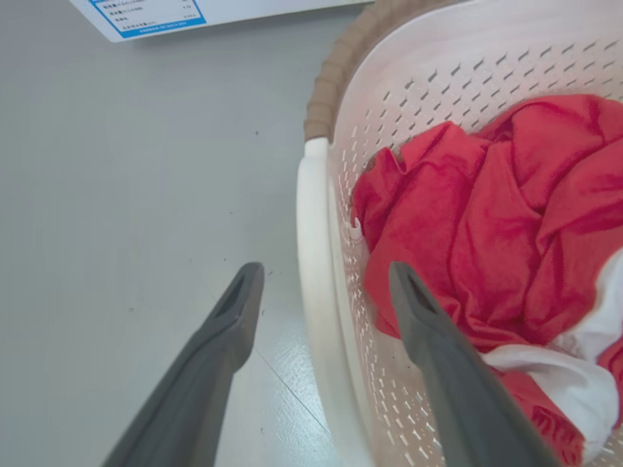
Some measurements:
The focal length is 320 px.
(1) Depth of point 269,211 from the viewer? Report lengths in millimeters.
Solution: 281 millimeters
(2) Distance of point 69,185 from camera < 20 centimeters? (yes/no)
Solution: No
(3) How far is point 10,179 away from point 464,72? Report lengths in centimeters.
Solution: 40.8 centimeters
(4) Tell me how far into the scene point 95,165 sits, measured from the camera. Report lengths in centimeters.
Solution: 30.3 centimeters
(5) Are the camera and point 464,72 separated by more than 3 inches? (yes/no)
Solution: Yes
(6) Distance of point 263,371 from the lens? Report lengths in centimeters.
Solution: 27.3 centimeters
